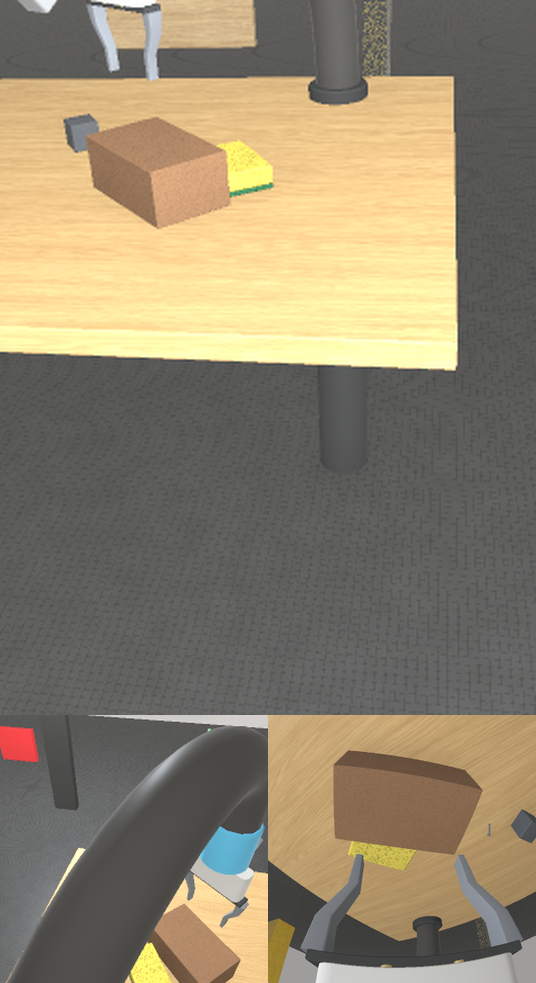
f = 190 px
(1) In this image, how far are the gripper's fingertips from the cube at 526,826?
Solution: It's 240 mm.
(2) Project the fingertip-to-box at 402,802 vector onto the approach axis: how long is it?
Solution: Around 84 mm forward.
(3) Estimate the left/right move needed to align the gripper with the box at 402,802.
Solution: Maybe 3 mm left.
